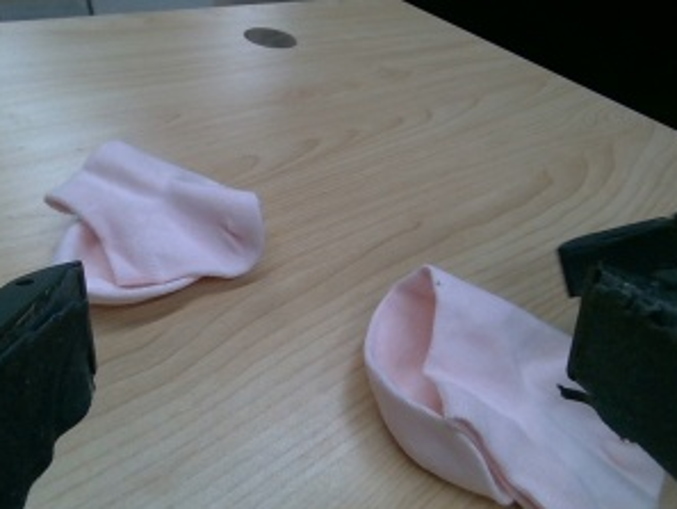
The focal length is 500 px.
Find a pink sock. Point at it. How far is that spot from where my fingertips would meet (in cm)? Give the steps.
Where the fingertips would meet: at (322, 306), depth ≈ 11.4 cm
Pink sock: at (466, 359), depth ≈ 18.6 cm
Ahead = object depth - fingertip depth = 18.6 - 11.4 = 7.2 cm
Right of the fingertips ≈ 6.0 cm
Down from the fingertips ≈ 2.5 cm
Distance = √(ahead² + right² + down²) = √(7.2² + 6.0² + 2.5²) = 9.7 cm
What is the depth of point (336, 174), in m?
0.301
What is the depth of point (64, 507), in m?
0.147
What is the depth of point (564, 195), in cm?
32.5
